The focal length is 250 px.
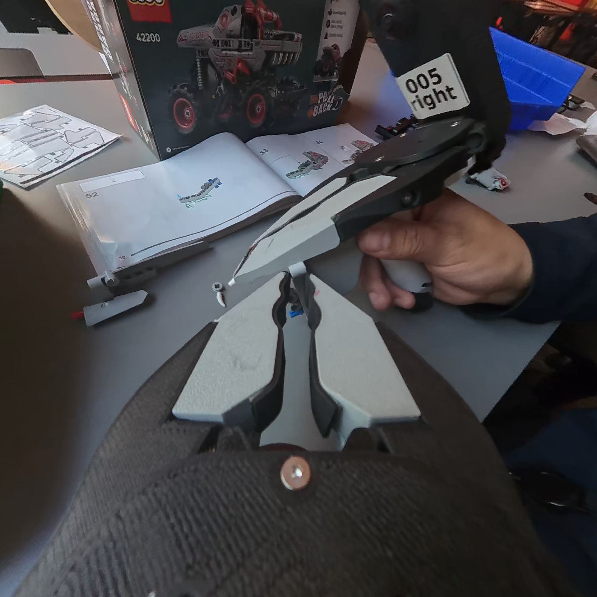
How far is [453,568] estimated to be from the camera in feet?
0.128

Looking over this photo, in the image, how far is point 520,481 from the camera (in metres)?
0.215

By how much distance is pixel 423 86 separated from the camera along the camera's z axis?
146mm

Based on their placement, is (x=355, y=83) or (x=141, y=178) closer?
(x=141, y=178)

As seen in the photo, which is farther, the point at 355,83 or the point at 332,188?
the point at 355,83

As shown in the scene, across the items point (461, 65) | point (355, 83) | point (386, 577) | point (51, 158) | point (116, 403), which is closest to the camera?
point (386, 577)

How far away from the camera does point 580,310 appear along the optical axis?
189mm

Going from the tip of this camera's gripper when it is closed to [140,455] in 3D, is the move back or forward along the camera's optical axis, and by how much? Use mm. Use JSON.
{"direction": "back", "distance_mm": 96}

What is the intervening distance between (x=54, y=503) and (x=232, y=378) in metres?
0.131

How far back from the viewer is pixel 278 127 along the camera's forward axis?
1.078ft

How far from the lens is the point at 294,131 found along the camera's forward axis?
1.151 feet

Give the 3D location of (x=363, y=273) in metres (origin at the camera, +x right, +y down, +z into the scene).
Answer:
(0.048, -0.018, 0.183)

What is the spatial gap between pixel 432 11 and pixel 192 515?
0.200 meters

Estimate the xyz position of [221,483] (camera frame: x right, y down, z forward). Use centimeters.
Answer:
(-1.5, 3.6, 4.8)

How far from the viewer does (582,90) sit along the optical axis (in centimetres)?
79.9

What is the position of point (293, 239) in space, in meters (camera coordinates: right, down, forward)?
(-0.003, -0.031, 0.133)

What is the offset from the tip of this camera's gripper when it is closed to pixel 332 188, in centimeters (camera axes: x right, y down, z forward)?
(2.3, -5.7, 1.2)

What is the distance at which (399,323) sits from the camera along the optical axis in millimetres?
209

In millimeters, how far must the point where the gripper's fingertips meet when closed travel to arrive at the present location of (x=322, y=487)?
116

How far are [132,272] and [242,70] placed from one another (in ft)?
0.762

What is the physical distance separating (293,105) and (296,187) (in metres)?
0.126

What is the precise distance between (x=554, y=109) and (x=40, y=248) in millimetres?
798

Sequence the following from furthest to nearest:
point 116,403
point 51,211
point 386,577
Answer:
point 51,211 → point 116,403 → point 386,577

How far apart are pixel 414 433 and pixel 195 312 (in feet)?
0.540

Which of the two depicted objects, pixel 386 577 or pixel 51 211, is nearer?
pixel 386 577

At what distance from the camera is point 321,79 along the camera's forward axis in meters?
0.315

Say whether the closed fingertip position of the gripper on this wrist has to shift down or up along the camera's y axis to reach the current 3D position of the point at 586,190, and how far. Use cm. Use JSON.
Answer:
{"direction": "up", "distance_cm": 16.1}
